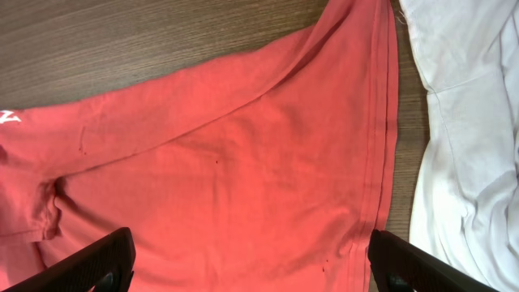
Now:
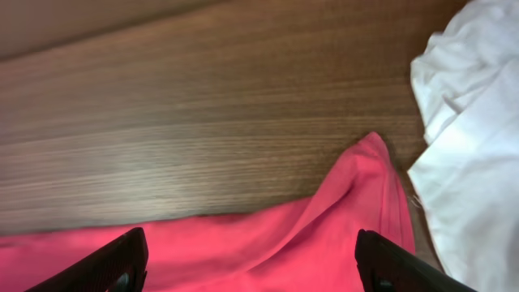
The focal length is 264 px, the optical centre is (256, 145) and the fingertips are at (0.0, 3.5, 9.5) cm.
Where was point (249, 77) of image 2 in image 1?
out of view
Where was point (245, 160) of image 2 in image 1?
[256, 3]
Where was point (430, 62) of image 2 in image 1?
out of view
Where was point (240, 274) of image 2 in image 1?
[260, 96]
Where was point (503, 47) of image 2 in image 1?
out of view
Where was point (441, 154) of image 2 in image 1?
out of view
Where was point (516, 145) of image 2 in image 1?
out of view
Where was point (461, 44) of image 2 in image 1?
out of view
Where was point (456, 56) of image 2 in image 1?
out of view
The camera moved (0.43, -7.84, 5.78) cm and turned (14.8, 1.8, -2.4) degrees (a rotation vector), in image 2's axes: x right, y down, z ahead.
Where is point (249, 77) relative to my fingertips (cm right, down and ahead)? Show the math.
Same point in image 1: out of view, so can't triangulate
Depth ≈ 21.9 cm
Right of the camera = (x - centre x) · depth / focal length = (249 - 256) · 21.9 / 264 = -0.6 cm
Down from the camera = (y - centre y) · depth / focal length = (77 - 145) · 21.9 / 264 = -5.6 cm
From the fingertips = (right, down, depth) - fingertips = (-0.6, -5.6, 21.9) - (0.0, 3.5, 9.5) = (-0.6, -9.1, 12.4) cm
Would the fingertips close on that exact spot? no
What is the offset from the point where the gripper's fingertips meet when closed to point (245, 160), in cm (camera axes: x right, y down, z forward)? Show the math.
Same point in image 1: (256, 3)
Lens distortion: small
Corrected for the turn = (256, 3) rotated by (-14.8, -1.8, 2.4) degrees = (252, 82)
Shift in y = 82 - 160 = -78 px
Pixels from centre = 82 - 145 = -63 px
Depth = (focal length · move down - pixels from centre · move ahead) / shift = (264 · (-7.84) - (-63) · 5.78) / (-78) = (-2069.76 - (-364.14)) / (-78) = -1705.62 / (-78) = 21.9 cm
Right of the camera = (x - centre x) · depth / focal length = (245 - 256) · 21.9 / 264 = -0.9 cm
Down from the camera = (y - centre y) · depth / focal length = (160 - 145) · 21.9 / 264 = 1.2 cm
From the fingertips = (right, down, depth) - fingertips = (-0.9, 1.2, 21.9) - (0.0, 3.5, 9.5) = (-0.9, -2.3, 12.4) cm
Would the fingertips close on that exact spot? no
